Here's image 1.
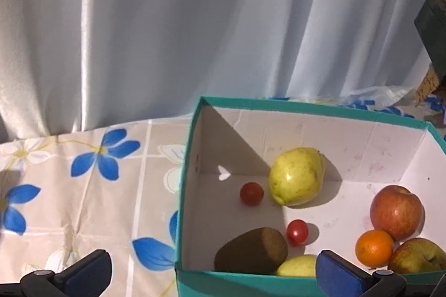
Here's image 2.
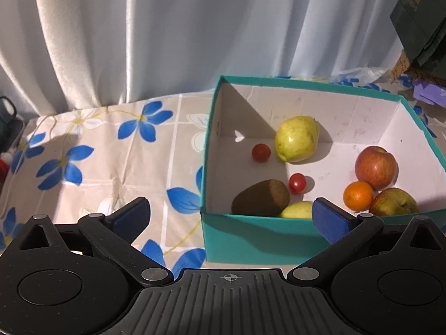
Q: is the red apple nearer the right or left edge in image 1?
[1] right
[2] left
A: [1]
